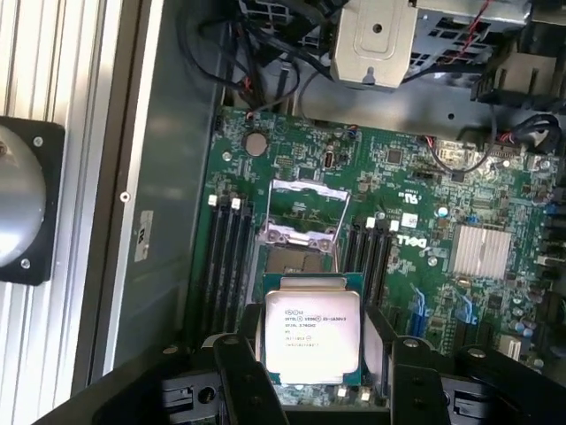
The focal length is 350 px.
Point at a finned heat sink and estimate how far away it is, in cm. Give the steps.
Location: (482, 251)
Endpoints: (452, 248), (507, 256)
Apparent size = √((507 - 452)² + (256 - 248)²) = 56 px
Actual size ≈ 4.7 cm
Depth = focal length × actual size / apparent size = 350 × 4.7 / 56 = 29.4 cm
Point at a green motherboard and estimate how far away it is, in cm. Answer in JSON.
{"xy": [424, 293], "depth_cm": 30.8}
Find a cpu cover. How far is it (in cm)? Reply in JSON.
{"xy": [301, 208], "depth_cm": 31.0}
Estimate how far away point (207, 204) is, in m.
0.312
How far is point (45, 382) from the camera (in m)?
0.351
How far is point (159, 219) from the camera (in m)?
0.226
